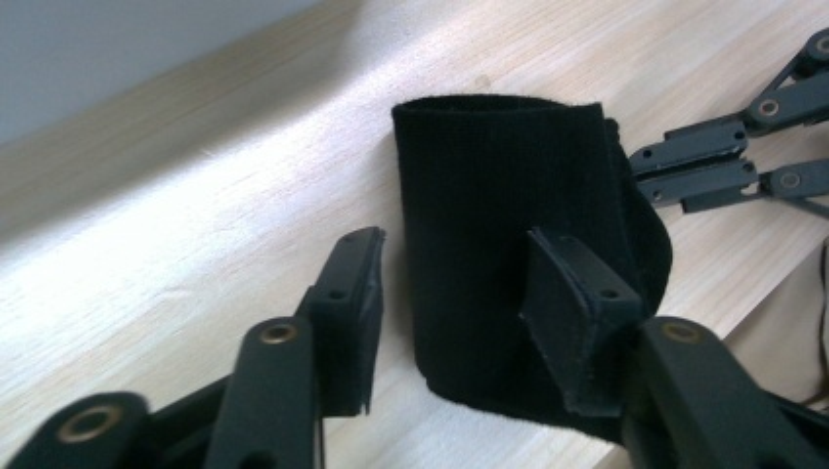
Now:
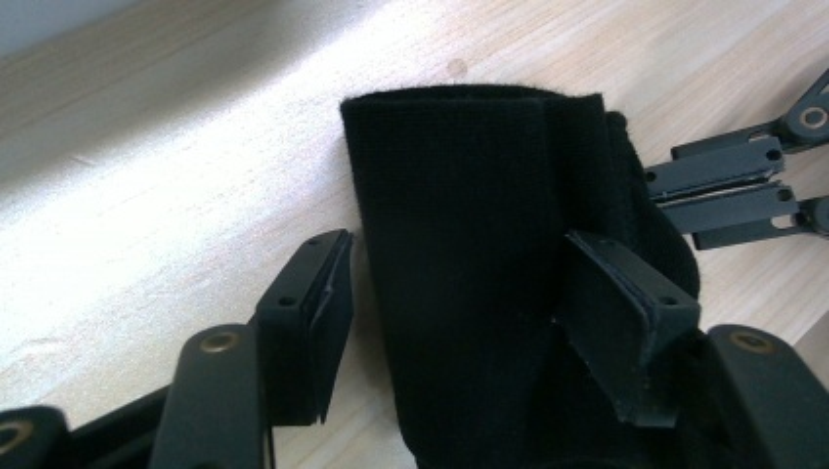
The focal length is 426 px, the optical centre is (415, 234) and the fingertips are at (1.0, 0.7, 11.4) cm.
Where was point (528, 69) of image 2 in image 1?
[539, 83]
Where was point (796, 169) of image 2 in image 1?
[758, 147]
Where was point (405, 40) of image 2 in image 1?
[442, 60]
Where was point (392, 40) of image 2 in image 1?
[432, 60]
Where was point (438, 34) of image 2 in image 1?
[468, 55]
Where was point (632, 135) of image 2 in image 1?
[622, 135]
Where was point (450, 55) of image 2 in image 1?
[477, 72]
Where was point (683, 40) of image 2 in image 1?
[662, 59]
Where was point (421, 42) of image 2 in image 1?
[455, 61]
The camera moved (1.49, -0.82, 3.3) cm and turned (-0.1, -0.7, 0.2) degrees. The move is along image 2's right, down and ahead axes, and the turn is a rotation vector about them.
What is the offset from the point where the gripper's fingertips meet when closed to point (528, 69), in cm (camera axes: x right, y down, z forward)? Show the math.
Match in image 1: (539, 83)
Lens distortion: small
Corrected for the turn = (539, 83) rotated by (0.1, 0.7, -0.2) degrees = (544, 81)
Parallax in x = 544 - 528 = 16 px
Pixels from centre = 544 - 415 = 129 px
Depth = (focal length * move right - pixels from centre * move ahead) / parallax = (426 * 1.49 - 129 * 3.3) / 16 = (634.74 - 425.7) / 16 = 209.04 / 16 = 13.1 cm
Right of the camera = (x - centre x) * depth / focal length = (528 - 415) * 13.1 / 426 = 3.5 cm
Down from the camera = (y - centre y) * depth / focal length = (69 - 234) * 13.1 / 426 = -5.1 cm
From the fingertips = (right, down, depth) - fingertips = (3.5, -5.1, 13.1) - (1.0, 0.7, 11.4) = (2.5, -5.8, 1.7) cm
Between the fingers? no
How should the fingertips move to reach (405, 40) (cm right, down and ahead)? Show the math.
Match in image 1: (442, 60)
Lens distortion: small
Corrected for the turn = (442, 60) rotated by (0.1, 0.7, -0.2) degrees = (447, 59)
Parallax in x = 447 - 405 = 42 px
Pixels from centre = 447 - 415 = 32 px
Depth = (focal length * move right - pixels from centre * move ahead) / parallax = (426 * 1.49 - 32 * 3.3) / 42 = (634.74 - 105.6) / 42 = 529.14 / 42 = 12.6 cm
Right of the camera = (x - centre x) * depth / focal length = (405 - 415) * 12.6 / 426 = -0.3 cm
Down from the camera = (y - centre y) * depth / focal length = (40 - 234) * 12.6 / 426 = -5.7 cm
From the fingertips = (right, down, depth) - fingertips = (-0.3, -5.7, 12.6) - (1.0, 0.7, 11.4) = (-1.3, -6.4, 1.2) cm
Between the fingers? no
